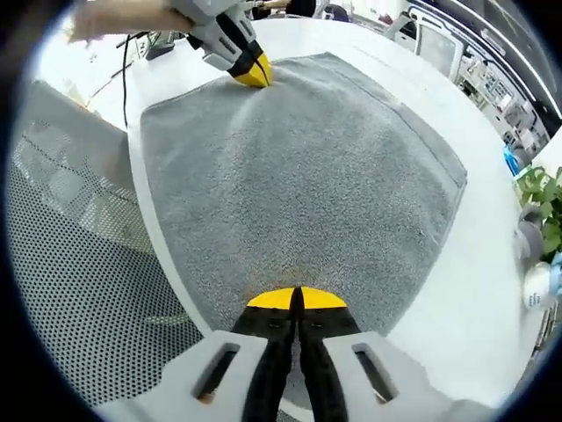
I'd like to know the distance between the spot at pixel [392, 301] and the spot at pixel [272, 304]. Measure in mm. 100 millimetres
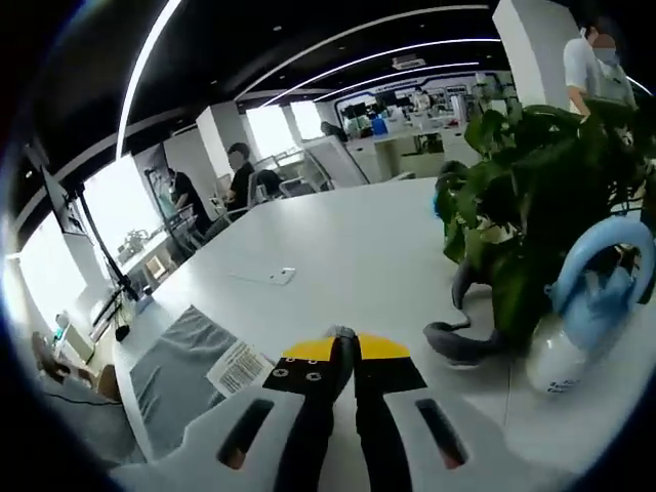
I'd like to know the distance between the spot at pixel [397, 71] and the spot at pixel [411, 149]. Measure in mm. 3000 millimetres
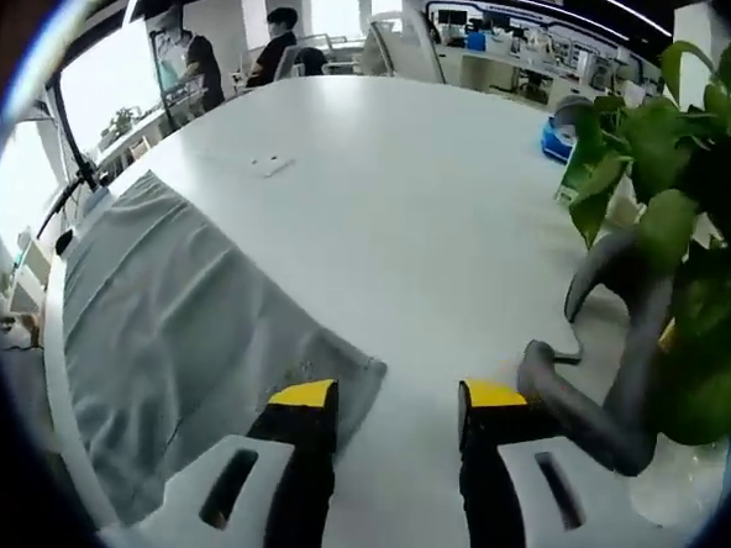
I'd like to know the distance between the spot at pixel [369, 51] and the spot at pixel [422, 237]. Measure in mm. 1942 millimetres
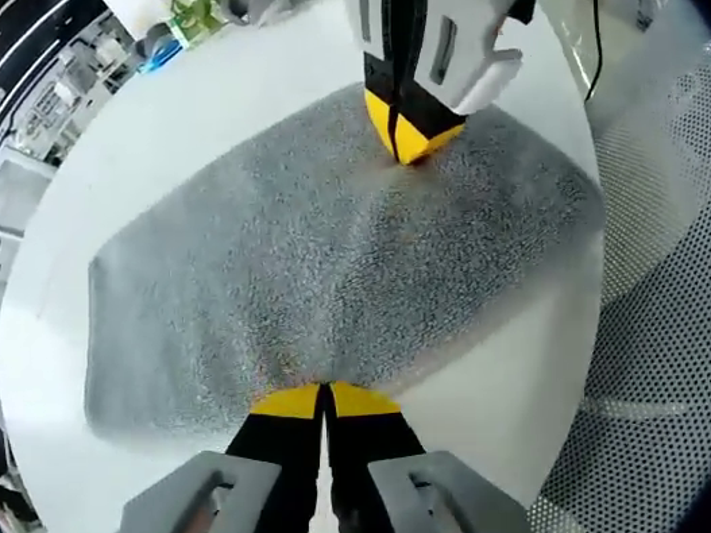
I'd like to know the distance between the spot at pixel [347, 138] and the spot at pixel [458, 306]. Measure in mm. 126 millimetres
